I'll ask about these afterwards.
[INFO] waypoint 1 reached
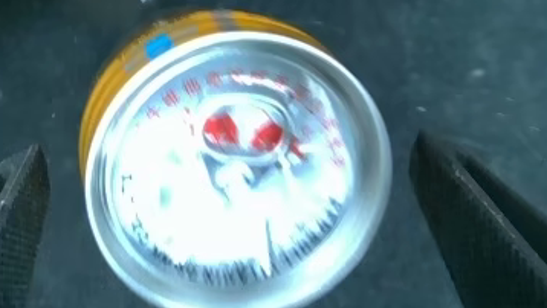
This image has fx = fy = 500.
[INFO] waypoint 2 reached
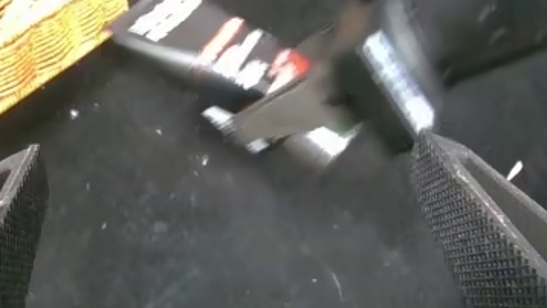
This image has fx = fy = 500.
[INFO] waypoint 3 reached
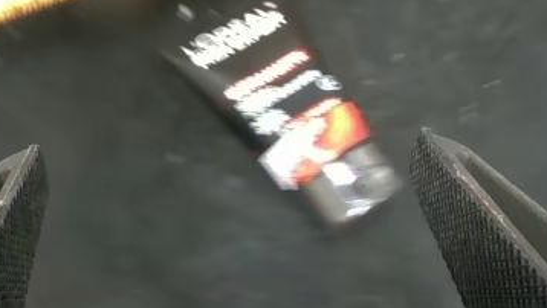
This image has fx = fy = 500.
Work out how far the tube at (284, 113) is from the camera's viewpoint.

Roughly 24.4 cm.

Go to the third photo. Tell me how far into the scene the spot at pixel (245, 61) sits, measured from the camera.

Roughly 25.6 cm.

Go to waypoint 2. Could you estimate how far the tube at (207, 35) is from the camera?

Roughly 23.9 cm.

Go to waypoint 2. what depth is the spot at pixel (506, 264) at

Roughly 9.1 cm.

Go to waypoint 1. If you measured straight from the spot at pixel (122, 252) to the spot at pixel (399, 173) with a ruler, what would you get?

Roughly 13.6 cm.

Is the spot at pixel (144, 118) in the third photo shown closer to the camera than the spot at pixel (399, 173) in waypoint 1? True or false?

False.

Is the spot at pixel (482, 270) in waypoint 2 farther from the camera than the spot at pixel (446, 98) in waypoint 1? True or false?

False.

